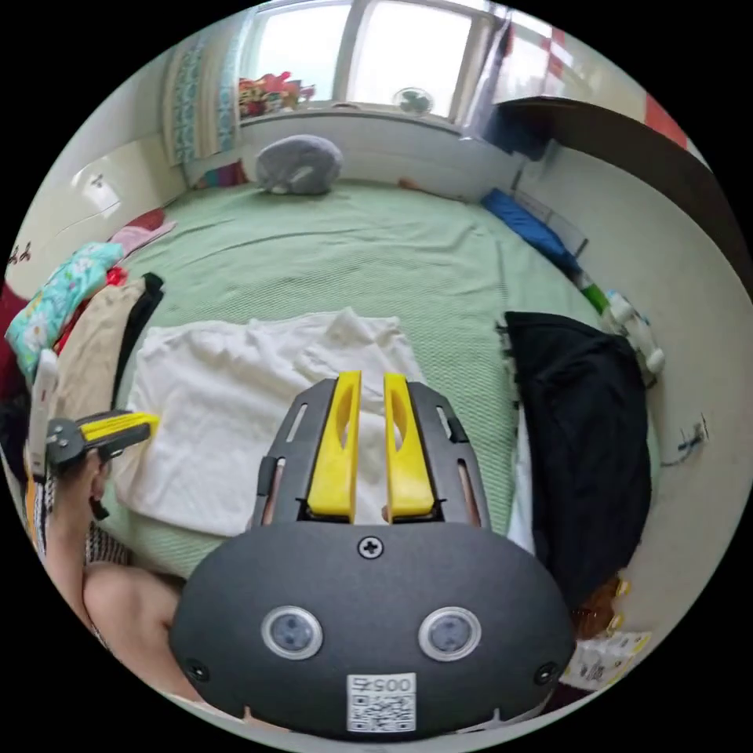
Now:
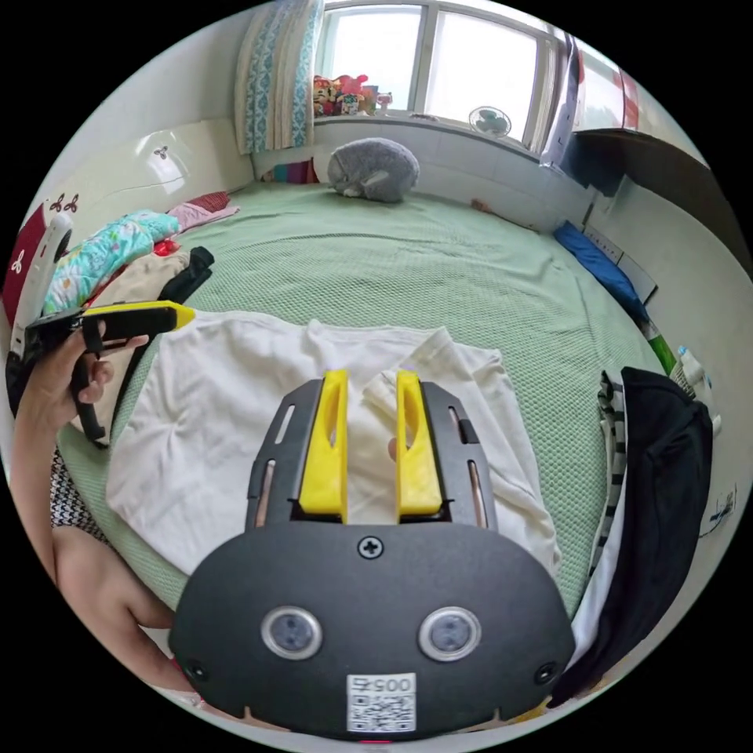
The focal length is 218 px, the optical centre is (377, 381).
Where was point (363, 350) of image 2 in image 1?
[290, 336]
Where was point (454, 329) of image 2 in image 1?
[363, 306]
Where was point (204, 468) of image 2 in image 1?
[190, 444]
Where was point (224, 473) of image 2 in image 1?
[206, 443]
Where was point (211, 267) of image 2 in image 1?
[162, 288]
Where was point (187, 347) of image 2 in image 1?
[159, 360]
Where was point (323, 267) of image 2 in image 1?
[256, 273]
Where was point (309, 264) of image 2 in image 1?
[245, 272]
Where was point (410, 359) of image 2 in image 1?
[325, 336]
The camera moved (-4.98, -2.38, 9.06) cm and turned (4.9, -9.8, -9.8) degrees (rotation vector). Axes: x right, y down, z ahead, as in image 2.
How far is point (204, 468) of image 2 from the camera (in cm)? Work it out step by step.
In image 1: (190, 444)
Lens distortion: too large to triangulate
Depth ≈ 17.5 cm
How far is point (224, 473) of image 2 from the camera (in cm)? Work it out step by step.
In image 1: (206, 443)
Lens distortion: too large to triangulate
Depth ≈ 17.6 cm
